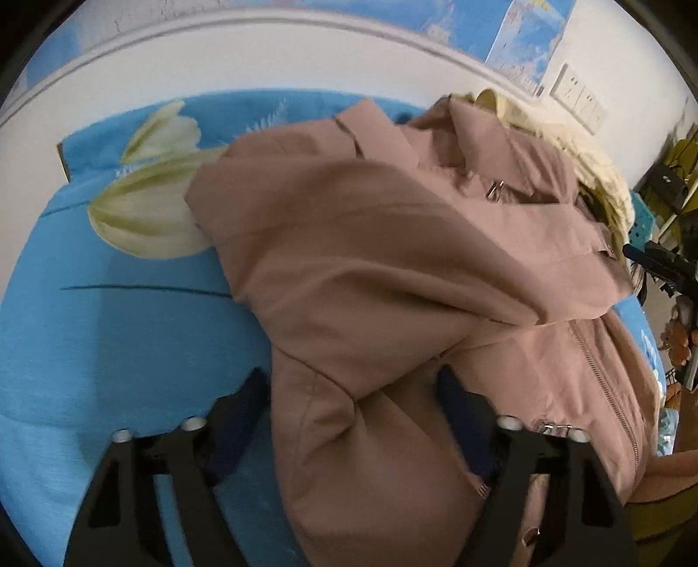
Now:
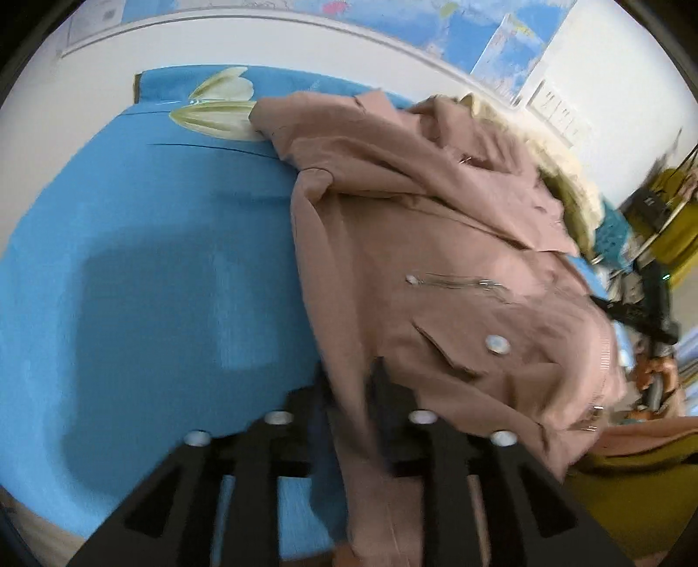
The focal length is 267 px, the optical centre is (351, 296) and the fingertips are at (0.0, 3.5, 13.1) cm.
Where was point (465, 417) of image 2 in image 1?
out of view
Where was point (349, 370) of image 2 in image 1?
out of view
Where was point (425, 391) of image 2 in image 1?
out of view
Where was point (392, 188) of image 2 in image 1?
[438, 351]
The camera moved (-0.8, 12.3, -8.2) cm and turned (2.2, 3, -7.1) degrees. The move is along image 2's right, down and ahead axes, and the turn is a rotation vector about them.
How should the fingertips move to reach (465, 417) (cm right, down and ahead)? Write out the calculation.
Same point in image 1: out of view, so can't triangulate
Estimated depth: about 11.2 cm
Right of the camera: about 5.6 cm
Down from the camera: about 5.9 cm
Offset = (right, down, depth) - fingertips = (5.6, 5.9, 11.2) - (0.0, 3.5, 13.1) = (5.6, 2.4, -1.9) cm
If I closed now, would that point be between the fingertips? no
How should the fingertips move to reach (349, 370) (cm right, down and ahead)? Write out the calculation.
Same point in image 1: out of view, so can't triangulate
Estimated depth: about 11.6 cm
Right of the camera = (x - centre x) * depth / focal length = (349 - 351) * 11.6 / 267 = -0.1 cm
Down from the camera = (y - centre y) * depth / focal length = (370 - 296) * 11.6 / 267 = 3.2 cm
Offset = (right, down, depth) - fingertips = (-0.1, 3.2, 11.6) - (0.0, 3.5, 13.1) = (-0.1, -0.3, -1.5) cm
If I closed now, would that point be between the fingertips? yes
